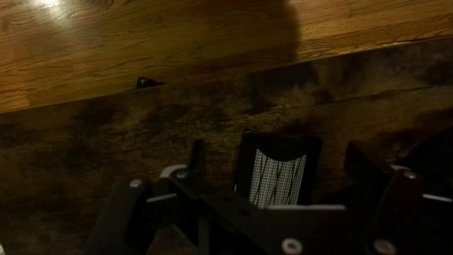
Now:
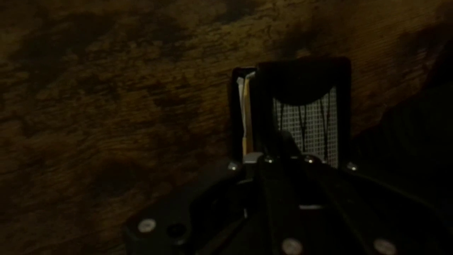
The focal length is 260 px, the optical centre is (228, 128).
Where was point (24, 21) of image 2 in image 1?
[149, 106]
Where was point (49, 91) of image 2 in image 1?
[155, 139]
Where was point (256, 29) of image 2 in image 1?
[269, 120]
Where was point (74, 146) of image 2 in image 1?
[162, 166]
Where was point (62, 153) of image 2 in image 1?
[157, 169]
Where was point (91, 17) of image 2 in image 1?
[179, 106]
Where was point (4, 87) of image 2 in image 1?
[137, 134]
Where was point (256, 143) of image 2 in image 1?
moved
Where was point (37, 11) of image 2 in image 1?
[155, 101]
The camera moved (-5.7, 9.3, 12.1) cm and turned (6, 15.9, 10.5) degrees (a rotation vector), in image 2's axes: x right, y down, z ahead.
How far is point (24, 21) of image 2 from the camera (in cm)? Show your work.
In image 1: (149, 106)
Lens distortion: small
With the camera's turn undone = (149, 106) rotated by (-6, -15.9, -10.5) degrees = (60, 156)
Parallax in y = 156 - 21 = 135 px
Pixels from centre = 156 - 128 = 28 px
Depth = (focal length * move down - pixels from centre * move ahead) / parallax = (260 * 9.3 - 28 * 12.1) / 135 = (2418 - 338.8) / 135 = 2079.2 / 135 = 15.4 cm
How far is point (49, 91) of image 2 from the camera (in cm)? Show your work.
In image 1: (155, 139)
Lens distortion: small
With the camera's turn undone = (155, 139) rotated by (-6, -15.9, -10.5) degrees = (73, 192)
Parallax in y = 192 - 91 = 101 px
Pixels from centre = 192 - 128 = 64 px
Depth = (focal length * move down - pixels from centre * move ahead) / parallax = (260 * 9.3 - 64 * 12.1) / 101 = (2418 - 774.4) / 101 = 1643.6 / 101 = 16.3 cm
